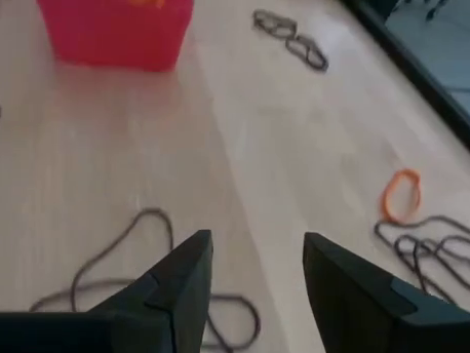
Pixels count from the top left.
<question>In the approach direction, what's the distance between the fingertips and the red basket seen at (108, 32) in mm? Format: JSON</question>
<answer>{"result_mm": 211}</answer>
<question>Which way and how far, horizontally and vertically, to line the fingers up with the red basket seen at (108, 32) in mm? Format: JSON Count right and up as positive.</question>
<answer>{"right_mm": -113, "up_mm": 79}</answer>
